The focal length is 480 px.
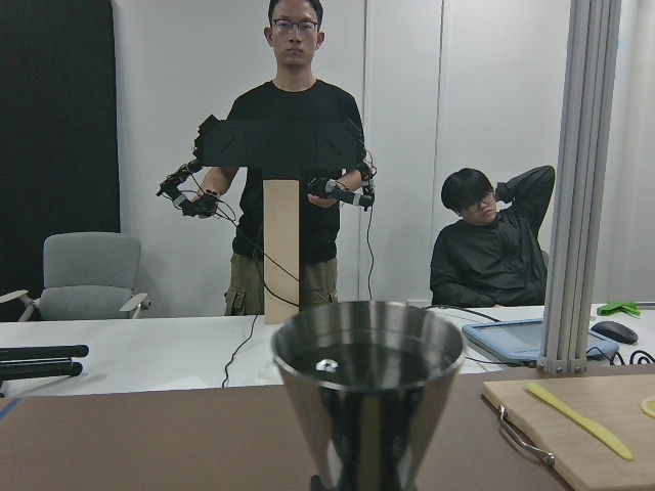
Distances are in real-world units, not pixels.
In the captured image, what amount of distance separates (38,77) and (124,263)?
3.165 ft

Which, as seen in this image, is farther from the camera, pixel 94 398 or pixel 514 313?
pixel 514 313

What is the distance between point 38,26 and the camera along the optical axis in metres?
2.18

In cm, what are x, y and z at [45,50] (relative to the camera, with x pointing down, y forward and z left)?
(-91.9, 219.8, 131.2)

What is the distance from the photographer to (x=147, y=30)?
233.5cm

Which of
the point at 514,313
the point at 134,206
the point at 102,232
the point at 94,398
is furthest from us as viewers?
the point at 134,206

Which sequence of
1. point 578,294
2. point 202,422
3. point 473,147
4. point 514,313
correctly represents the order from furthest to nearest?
point 473,147 → point 514,313 → point 578,294 → point 202,422

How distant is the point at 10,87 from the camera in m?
2.19

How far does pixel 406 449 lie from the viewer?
0.22m

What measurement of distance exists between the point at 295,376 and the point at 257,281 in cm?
147.5

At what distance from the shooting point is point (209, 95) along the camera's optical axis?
243.2 centimetres

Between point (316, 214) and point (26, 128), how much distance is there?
157.8 cm

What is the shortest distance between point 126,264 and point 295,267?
121.3 centimetres

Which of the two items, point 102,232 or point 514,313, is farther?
point 102,232

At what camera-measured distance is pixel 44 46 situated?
7.203ft

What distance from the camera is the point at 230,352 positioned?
110.3 cm

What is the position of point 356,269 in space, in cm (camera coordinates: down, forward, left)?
(12.1, 269.8, -16.2)

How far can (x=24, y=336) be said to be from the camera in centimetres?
118.7

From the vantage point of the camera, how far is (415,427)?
214mm

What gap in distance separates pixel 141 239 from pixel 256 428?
2118 mm

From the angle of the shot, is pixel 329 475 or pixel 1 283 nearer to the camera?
pixel 329 475

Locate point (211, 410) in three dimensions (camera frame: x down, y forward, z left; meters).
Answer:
(0.213, 0.624, 0.153)

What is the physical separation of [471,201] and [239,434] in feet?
5.41
